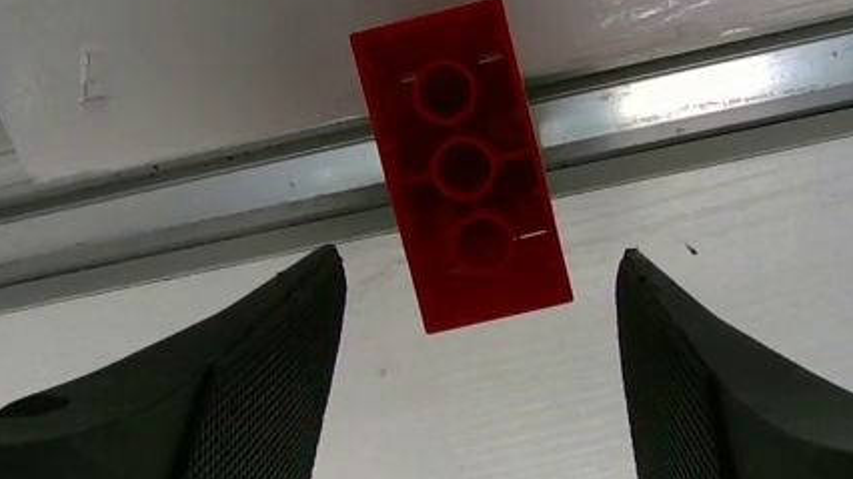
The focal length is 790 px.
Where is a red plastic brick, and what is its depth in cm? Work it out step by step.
Pixel: (439, 75)
Endpoints: (425, 17), (500, 317)
Size in pixels = √((500 − 425)² + (317 − 17)²) = 309 px
True size ≈ 6.3 cm
Distance = focal length × true size / size in pixels = 790 × 6.3 / 309 = 16.1 cm
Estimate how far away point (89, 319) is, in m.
0.21
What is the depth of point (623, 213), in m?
0.20
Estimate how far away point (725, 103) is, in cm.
18.9
